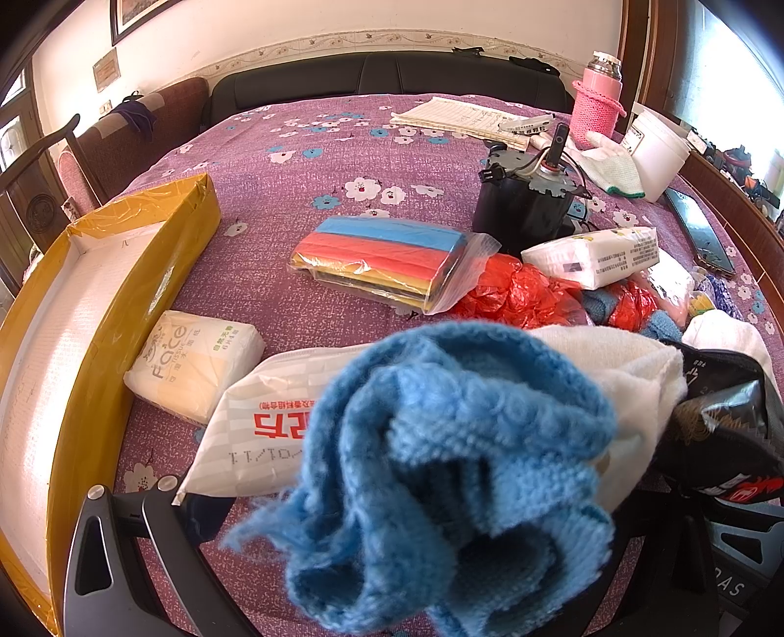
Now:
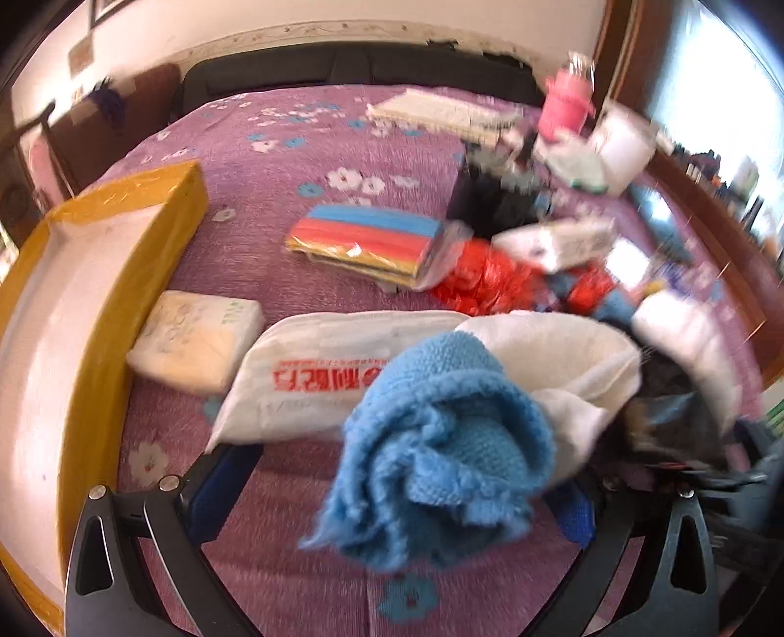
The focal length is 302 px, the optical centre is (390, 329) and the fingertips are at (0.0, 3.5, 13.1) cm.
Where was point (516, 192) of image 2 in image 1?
[547, 196]
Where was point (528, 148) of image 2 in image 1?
[558, 149]
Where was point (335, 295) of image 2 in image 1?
[343, 318]
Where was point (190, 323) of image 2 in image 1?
[184, 346]
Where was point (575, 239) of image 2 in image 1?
[615, 252]
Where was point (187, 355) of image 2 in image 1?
[178, 382]
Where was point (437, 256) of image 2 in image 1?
[456, 273]
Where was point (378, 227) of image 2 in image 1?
[389, 241]
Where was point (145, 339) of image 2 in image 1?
[142, 360]
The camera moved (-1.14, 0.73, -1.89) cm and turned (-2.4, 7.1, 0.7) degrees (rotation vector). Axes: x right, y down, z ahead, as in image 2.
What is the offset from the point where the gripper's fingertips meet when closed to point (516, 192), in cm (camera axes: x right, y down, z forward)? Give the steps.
In image 1: (547, 196)
Lens distortion: too large to triangulate
Estimated depth ≈ 16.1 cm
Right of the camera ≈ 7.8 cm
Down from the camera ≈ -8.5 cm
From the fingertips = (right, down, depth) − fingertips = (7.8, -8.5, 16.1) − (0.0, 3.5, 13.1) = (7.8, -12.0, 3.0) cm
Between the fingers? no
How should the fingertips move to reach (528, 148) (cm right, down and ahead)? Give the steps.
In image 1: (558, 149)
Lens distortion: too large to triangulate
Estimated depth ≈ 15.7 cm
Right of the camera ≈ 9.1 cm
Down from the camera ≈ -12.0 cm
From the fingertips = (right, down, depth) − fingertips = (9.1, -12.0, 15.7) − (0.0, 3.5, 13.1) = (9.1, -15.5, 2.6) cm
Between the fingers? no
